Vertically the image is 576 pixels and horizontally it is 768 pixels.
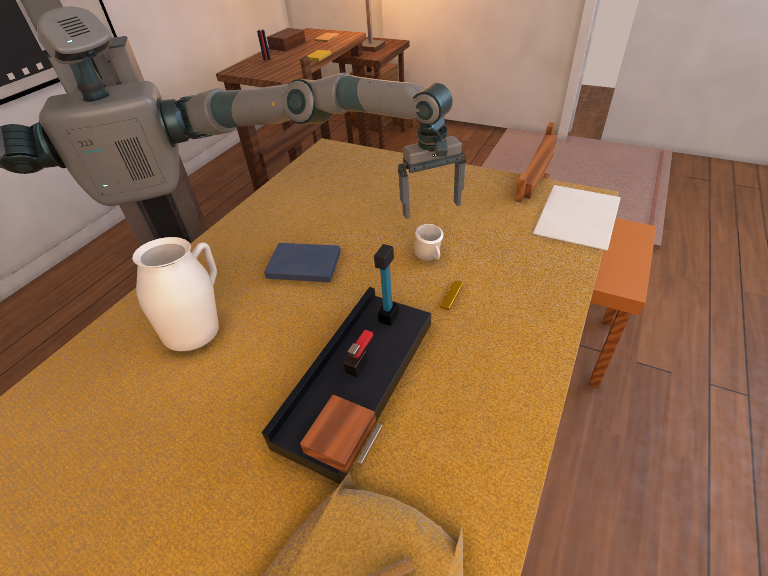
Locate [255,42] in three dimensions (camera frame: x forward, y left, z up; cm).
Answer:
(353.2, 97.7, 186.7)

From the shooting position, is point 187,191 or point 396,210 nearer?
point 396,210

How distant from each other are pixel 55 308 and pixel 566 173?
2.998 metres

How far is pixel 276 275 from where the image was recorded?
122.9 centimetres

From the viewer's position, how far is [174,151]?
1.397 metres

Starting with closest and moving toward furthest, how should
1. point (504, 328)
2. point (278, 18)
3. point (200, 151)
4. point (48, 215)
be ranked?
point (504, 328)
point (48, 215)
point (200, 151)
point (278, 18)

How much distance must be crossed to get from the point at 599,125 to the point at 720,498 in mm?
2785

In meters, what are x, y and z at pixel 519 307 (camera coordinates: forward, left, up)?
(1.115, -0.325, -0.047)

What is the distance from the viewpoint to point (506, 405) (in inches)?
36.37

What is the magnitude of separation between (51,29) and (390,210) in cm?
95.7

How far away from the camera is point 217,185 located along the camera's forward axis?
3.159 m

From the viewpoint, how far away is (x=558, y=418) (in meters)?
0.896

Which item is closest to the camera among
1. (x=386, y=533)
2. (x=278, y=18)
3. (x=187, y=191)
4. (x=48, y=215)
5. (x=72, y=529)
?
(x=386, y=533)

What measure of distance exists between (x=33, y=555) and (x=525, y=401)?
905 millimetres

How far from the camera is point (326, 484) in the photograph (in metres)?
0.829

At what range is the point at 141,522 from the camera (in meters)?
0.800

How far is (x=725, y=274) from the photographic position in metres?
2.247

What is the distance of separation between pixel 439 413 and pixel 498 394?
129 mm

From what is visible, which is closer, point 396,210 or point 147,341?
point 147,341

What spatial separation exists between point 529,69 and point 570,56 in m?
0.266

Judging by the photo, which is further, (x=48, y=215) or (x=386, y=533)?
(x=48, y=215)

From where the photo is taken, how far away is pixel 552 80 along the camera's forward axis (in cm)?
311.5

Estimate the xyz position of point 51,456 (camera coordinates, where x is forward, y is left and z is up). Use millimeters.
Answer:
(901, 645, -327)
